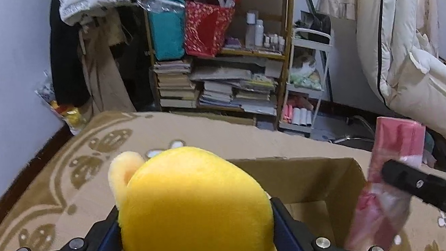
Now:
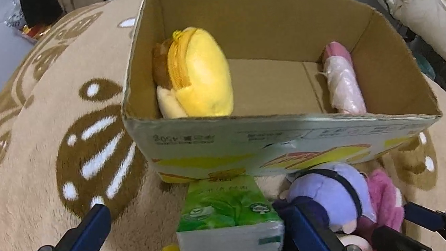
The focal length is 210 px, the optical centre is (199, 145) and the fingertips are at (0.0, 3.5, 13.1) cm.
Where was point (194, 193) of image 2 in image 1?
out of view
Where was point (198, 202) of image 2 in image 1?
out of view
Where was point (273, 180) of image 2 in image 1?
out of view
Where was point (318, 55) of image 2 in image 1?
[302, 198]
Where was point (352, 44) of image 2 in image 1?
[332, 186]
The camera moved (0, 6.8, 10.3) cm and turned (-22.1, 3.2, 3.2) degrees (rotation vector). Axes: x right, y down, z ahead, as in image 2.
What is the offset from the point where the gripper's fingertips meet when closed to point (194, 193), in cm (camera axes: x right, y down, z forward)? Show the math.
Same point in image 1: out of view, so can't triangulate
Depth by eye ≈ 13.9 cm
Right of the camera = (x − centre x) × depth ÷ focal length = (194 − 199) × 13.9 ÷ 210 = -0.3 cm
Down from the camera = (y − centre y) × depth ÷ focal length = (193 − 145) × 13.9 ÷ 210 = 3.2 cm
Offset = (right, down, depth) − fingertips = (-0.3, 3.2, 13.9) − (0.0, 3.5, 13.1) = (-0.3, -0.3, 0.8) cm
If I closed now, would that point be between the fingertips? maybe
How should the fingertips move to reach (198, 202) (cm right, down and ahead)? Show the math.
Same point in image 1: out of view, so can't triangulate
Depth by eye ≈ 12.1 cm
Right of the camera = (x − centre x) × depth ÷ focal length = (198 − 199) × 12.1 ÷ 210 = -0.1 cm
Down from the camera = (y − centre y) × depth ÷ focal length = (202 − 145) × 12.1 ÷ 210 = 3.3 cm
Offset = (right, down, depth) − fingertips = (-0.1, 3.3, 12.1) − (0.0, 3.5, 13.1) = (-0.1, -0.2, -1.0) cm
If I closed now, would that point be between the fingertips? yes
